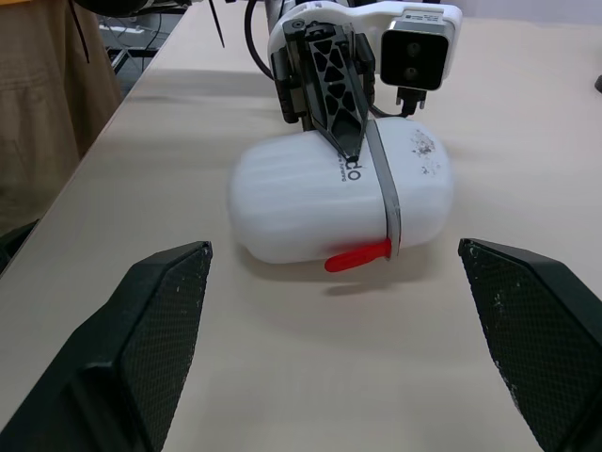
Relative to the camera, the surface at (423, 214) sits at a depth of 0.18 meters.
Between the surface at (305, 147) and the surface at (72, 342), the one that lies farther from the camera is the surface at (305, 147).
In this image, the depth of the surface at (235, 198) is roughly 0.18 meters.
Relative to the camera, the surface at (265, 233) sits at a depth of 0.18 meters.
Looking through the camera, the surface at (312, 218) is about 0.18 meters away.
